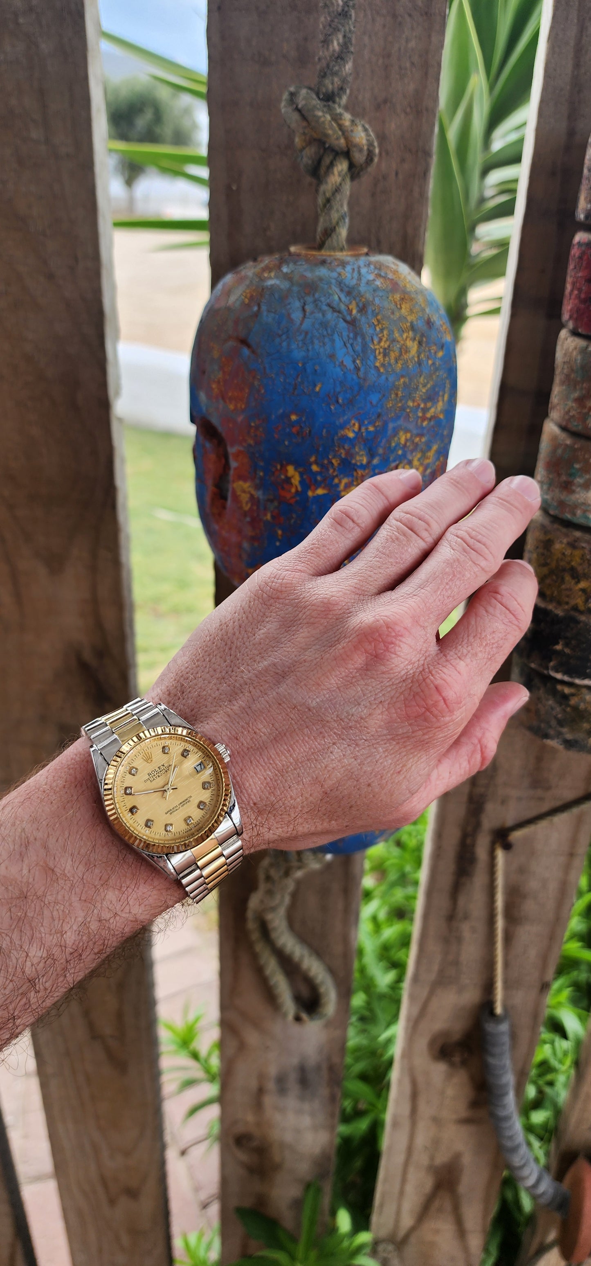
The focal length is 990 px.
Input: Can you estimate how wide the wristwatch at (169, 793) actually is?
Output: about 3.8cm
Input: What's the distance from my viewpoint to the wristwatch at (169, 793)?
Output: about 27.5cm
